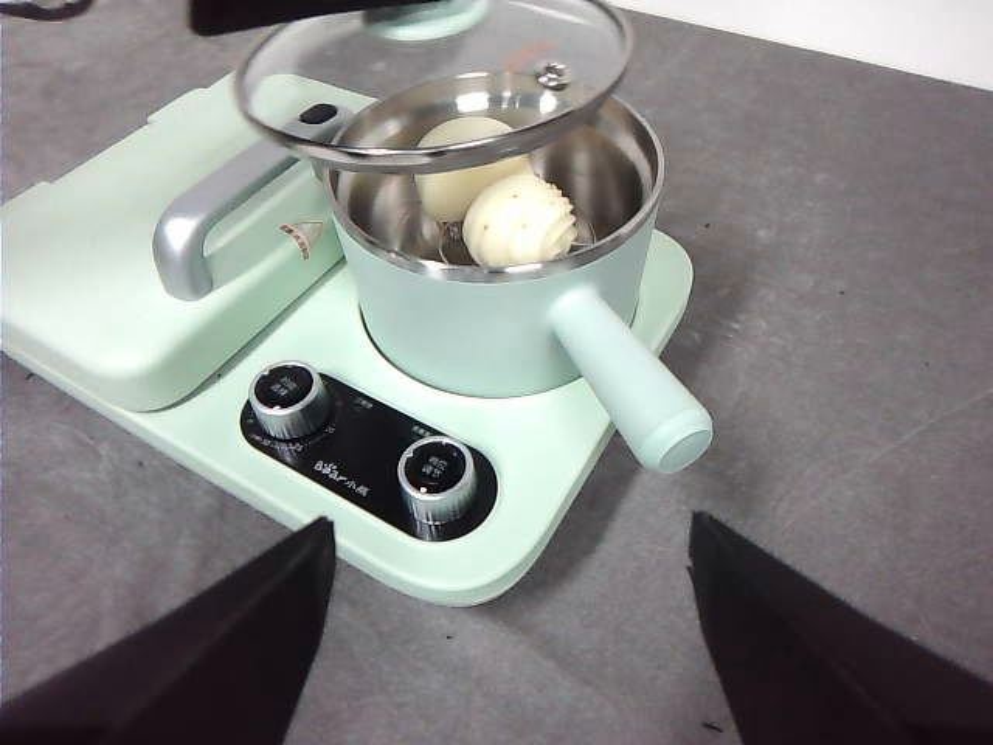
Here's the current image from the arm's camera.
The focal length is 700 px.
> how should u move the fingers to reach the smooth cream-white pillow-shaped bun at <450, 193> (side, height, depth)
3.0 cm to the left / 2.7 cm up / 26.1 cm forward
